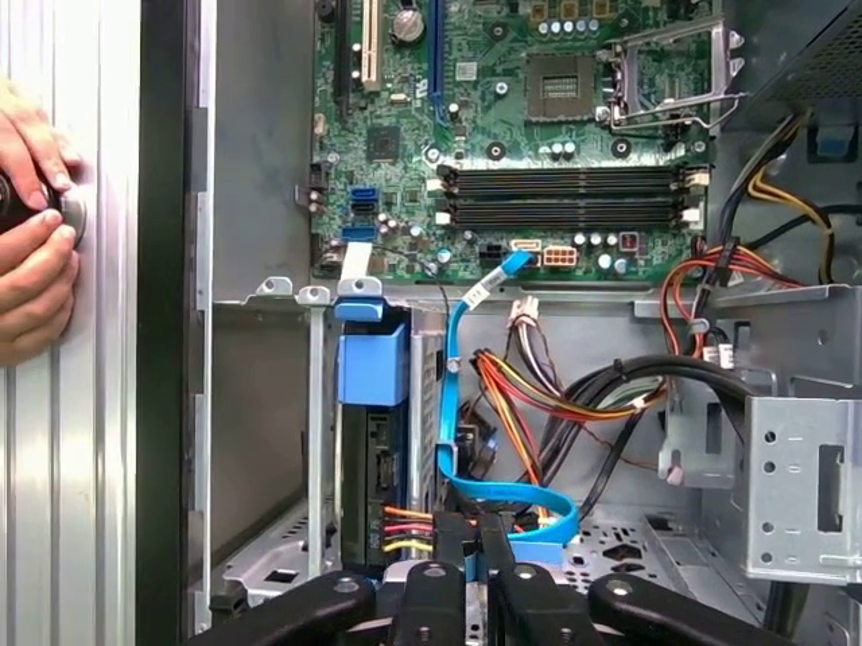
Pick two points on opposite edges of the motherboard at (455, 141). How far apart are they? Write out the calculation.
True size: about 24.4 cm
Edge pixels: (313, 141), (710, 141)
Size in pixels = 710 - 313 = 397 px
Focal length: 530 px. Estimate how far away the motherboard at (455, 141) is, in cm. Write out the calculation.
Distance = focal length * true size / size in pixels = 530 * 24.4 / 397 = 32.6 cm
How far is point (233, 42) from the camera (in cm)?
26.0
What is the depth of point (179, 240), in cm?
19.5
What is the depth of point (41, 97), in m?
0.401
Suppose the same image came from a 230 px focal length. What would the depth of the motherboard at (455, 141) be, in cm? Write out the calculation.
Distance = focal length * true size / size in pixels = 230 * 24.4 / 397 = 14.1 cm
